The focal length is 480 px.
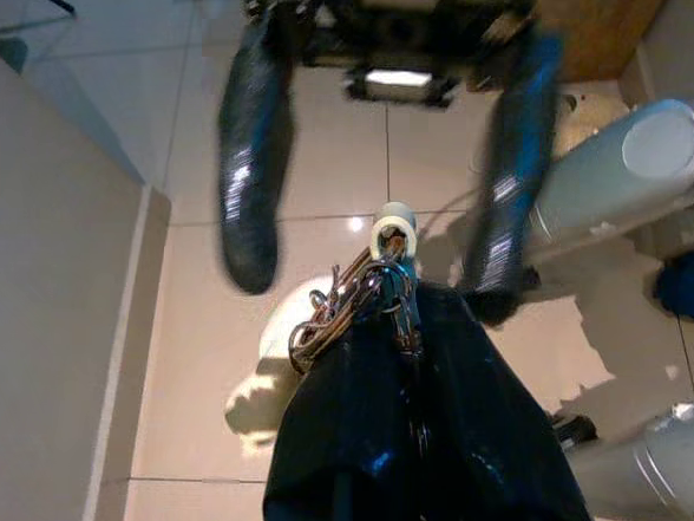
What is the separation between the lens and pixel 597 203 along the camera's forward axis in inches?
15.15

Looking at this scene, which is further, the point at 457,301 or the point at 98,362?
the point at 98,362

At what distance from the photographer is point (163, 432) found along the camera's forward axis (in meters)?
0.909

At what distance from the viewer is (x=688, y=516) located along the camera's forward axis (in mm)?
352

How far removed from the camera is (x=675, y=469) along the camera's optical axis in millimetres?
354

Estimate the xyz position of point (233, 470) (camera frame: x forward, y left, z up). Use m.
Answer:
(0.872, 0.209, -0.385)

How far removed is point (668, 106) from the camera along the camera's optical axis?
0.336 m

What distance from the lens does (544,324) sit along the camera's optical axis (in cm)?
90.0

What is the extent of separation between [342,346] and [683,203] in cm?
38.3

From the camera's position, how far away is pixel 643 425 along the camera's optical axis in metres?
0.395

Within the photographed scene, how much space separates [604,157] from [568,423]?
1.004 ft

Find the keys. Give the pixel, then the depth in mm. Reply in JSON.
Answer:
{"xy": [359, 298], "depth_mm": 79}

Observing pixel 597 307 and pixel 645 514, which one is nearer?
pixel 645 514

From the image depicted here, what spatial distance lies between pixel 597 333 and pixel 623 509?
1.761ft

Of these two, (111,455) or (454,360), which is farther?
(111,455)

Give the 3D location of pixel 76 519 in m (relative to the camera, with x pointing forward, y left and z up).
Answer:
(0.783, 0.444, -0.424)

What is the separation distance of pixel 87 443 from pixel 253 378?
29.4 centimetres

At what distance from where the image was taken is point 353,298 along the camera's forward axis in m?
0.080
